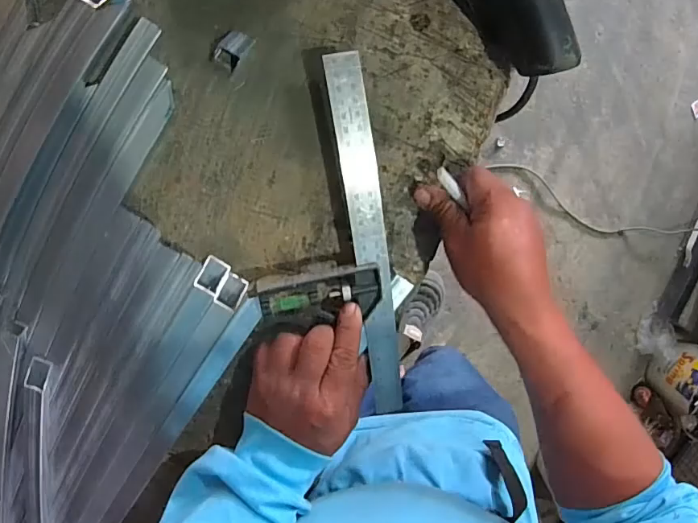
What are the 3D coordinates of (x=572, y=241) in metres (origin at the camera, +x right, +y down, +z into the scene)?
(0.603, -0.062, 1.244)

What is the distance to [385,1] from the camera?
34.2 centimetres

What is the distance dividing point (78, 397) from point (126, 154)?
0.221m

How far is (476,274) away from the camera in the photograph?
34.3cm

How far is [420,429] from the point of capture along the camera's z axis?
0.533m

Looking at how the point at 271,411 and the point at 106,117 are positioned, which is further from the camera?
the point at 271,411

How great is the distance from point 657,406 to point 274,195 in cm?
151.2

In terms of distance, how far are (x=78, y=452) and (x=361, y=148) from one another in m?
0.379

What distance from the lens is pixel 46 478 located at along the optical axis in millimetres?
404

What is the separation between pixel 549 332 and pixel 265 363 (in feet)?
0.724

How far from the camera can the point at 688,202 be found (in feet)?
4.171

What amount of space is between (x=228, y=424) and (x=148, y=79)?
311mm

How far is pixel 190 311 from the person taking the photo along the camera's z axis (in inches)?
14.75

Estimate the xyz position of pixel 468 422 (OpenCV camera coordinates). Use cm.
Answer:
(14.4, 18.6, 55.0)

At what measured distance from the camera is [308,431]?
366 mm

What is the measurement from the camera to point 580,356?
32.5cm

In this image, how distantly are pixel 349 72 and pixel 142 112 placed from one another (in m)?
0.149

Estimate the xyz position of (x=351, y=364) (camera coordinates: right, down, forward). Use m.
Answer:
(0.002, 0.079, 0.376)

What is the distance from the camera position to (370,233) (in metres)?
0.373
